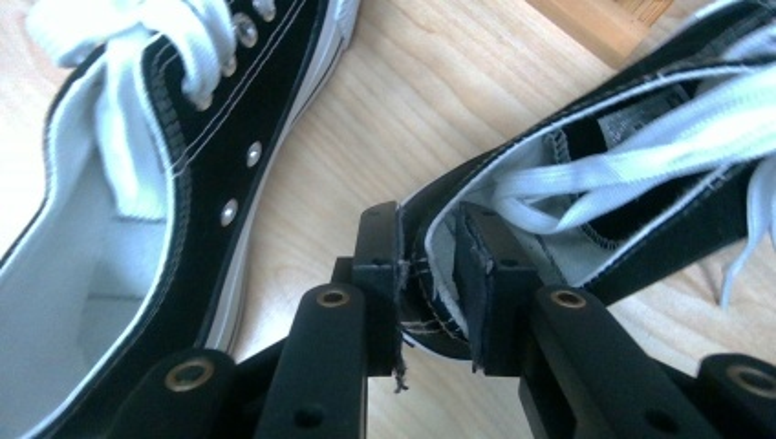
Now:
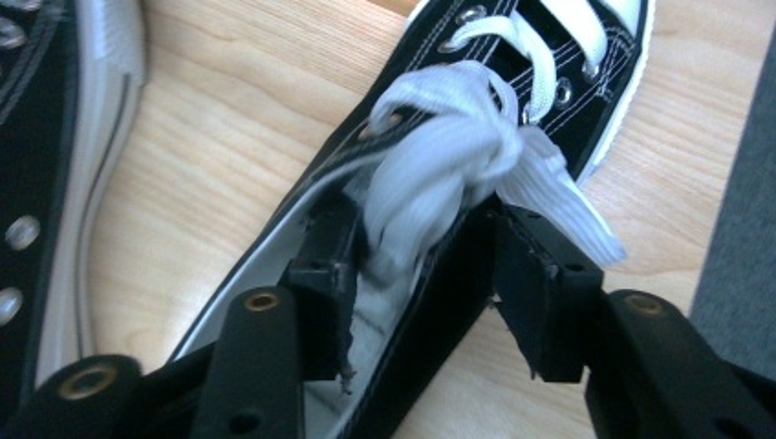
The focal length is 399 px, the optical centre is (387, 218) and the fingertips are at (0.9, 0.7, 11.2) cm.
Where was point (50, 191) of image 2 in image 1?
[275, 123]
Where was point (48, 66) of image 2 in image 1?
[304, 17]
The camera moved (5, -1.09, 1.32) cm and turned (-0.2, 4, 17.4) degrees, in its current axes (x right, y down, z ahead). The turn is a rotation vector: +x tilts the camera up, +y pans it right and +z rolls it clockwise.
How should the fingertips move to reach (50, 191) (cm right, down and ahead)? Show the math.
In image 1: (275, 123)
Lens distortion: small
Corrected for the turn = (275, 123) rotated by (0.2, -4, -17.4) degrees = (220, 162)
Parallax in x = 220 − 50 = 170 px
Pixels from centre = 220 − 387 = -167 px
Depth = (focal length × move right − pixels from centre × move ahead) / parallax = (399 × 5 − (-167) × 1.32) / 170 = (1995 − (-220.44)) / 170 = 2215.44 / 170 = 13.0 cm
Right of the camera = (x − centre x) × depth / focal length = (50 − 387) × 13.0 / 399 = -11.0 cm
Down from the camera = (y − centre y) × depth / focal length = (191 − 218) × 13.0 / 399 = -0.9 cm
Offset = (right, down, depth) − fingertips = (-11.0, -0.9, 13.0) − (0.9, 0.7, 11.2) = (-11.9, -1.6, 1.8) cm
Would the fingertips close on that exact spot? no
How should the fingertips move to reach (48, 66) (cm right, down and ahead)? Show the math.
In image 1: (304, 17)
Lens distortion: small
Corrected for the turn = (304, 17) rotated by (0.2, -4, -17.4) degrees = (216, 50)
Parallax in x = 216 − 48 = 168 px
Pixels from centre = 216 − 387 = -171 px
Depth = (focal length × move right − pixels from centre × move ahead) / parallax = (399 × 5 − (-171) × 1.32) / 168 = (1995 − (-225.72)) / 168 = 2220.72 / 168 = 13.2 cm
Right of the camera = (x − centre x) × depth / focal length = (48 − 387) × 13.2 / 399 = -11.2 cm
Down from the camera = (y − centre y) × depth / focal length = (66 − 218) × 13.2 / 399 = -5.0 cm
Offset = (right, down, depth) − fingertips = (-11.2, -5.0, 13.2) − (0.9, 0.7, 11.2) = (-12.1, -5.7, 2.0) cm
Would the fingertips close on that exact spot? no
